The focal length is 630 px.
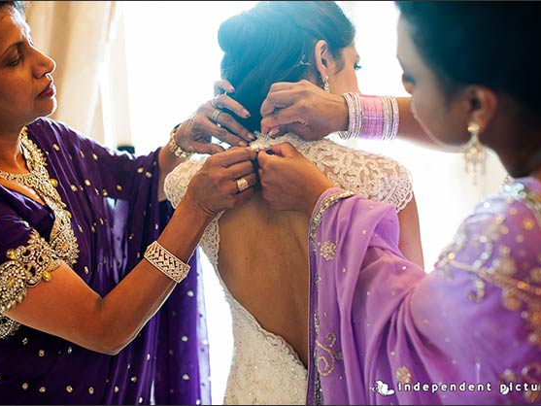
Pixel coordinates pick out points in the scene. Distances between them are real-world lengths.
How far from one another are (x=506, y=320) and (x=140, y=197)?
100cm

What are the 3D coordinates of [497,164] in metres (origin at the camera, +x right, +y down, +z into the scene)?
(0.66, -0.11, 1.82)

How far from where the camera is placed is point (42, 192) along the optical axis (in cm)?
138

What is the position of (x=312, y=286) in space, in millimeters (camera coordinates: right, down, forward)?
(73, 146, 1107)

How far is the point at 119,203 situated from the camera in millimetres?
1584

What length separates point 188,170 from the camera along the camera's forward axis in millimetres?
1313

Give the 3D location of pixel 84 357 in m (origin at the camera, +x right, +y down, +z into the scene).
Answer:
(-0.41, 0.34, 1.40)

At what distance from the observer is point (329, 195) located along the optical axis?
1052mm

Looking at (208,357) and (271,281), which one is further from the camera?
(208,357)

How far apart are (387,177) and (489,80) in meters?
0.36

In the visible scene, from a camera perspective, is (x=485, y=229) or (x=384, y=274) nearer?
(x=485, y=229)

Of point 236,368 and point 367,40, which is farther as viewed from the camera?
point 367,40

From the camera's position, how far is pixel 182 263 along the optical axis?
1.24 m

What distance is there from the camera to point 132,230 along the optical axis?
5.04 ft

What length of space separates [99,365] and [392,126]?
83 cm

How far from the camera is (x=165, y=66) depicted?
2.31 metres

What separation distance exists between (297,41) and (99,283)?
0.70 metres

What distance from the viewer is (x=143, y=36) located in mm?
2365

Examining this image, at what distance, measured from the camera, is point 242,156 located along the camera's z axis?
46.8 inches

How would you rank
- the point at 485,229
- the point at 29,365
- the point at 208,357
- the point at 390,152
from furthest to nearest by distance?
the point at 390,152 > the point at 208,357 > the point at 29,365 > the point at 485,229

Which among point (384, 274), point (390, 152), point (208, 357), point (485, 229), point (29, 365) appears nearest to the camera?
point (485, 229)

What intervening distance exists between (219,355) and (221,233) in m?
0.68

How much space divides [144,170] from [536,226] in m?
1.04
